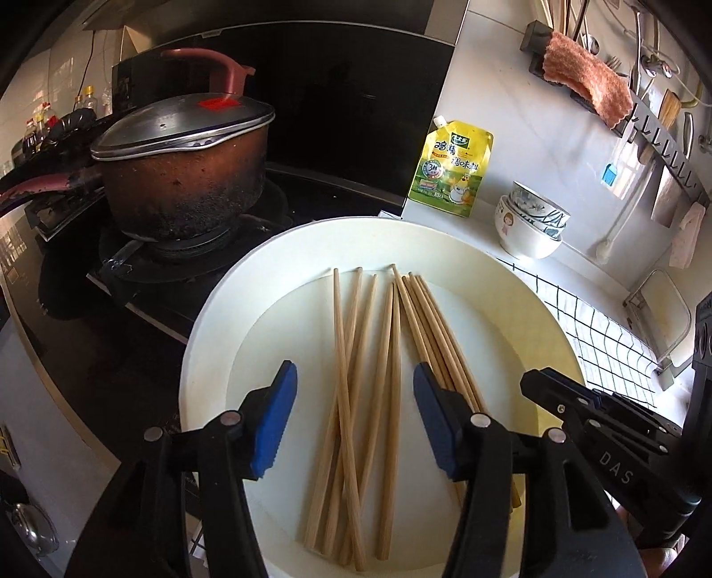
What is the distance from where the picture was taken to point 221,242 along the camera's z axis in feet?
0.808

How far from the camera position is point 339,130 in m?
0.386

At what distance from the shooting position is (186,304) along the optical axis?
221mm

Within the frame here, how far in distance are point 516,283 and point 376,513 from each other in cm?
22.7

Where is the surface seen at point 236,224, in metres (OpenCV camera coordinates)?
(-0.115, -0.071, 0.237)

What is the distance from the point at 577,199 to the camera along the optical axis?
388mm

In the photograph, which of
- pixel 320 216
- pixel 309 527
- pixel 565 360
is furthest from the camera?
pixel 320 216

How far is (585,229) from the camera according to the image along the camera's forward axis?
16.49 inches

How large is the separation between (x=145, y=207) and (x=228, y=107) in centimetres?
10.7

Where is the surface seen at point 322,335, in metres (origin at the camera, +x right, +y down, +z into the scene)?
(-0.025, 0.029, 0.210)

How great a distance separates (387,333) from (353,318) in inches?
1.20

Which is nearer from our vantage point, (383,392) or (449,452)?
(449,452)

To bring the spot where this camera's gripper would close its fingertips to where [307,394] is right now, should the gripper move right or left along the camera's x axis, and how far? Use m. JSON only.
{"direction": "left", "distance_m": 0.032}

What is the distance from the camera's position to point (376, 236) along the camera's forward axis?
0.245 meters

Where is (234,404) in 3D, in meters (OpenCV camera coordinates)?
(-0.080, 0.070, 0.157)

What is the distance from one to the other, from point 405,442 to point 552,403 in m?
0.100

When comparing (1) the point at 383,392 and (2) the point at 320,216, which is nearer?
(1) the point at 383,392

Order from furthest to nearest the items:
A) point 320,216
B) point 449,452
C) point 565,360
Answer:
point 320,216 → point 565,360 → point 449,452

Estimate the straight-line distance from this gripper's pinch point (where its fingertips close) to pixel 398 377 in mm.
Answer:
75

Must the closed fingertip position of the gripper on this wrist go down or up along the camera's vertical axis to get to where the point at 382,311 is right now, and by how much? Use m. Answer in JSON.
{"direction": "up", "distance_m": 0.024}

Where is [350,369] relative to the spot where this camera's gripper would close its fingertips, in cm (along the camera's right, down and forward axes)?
(-0.3, 1.7, 6.3)

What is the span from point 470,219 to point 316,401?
0.448m

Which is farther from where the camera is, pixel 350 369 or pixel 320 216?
pixel 320 216

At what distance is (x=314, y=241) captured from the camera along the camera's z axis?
21.9cm

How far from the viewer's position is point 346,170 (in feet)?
1.426

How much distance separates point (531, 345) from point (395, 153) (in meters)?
0.343

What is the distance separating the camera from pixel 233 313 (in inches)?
6.60
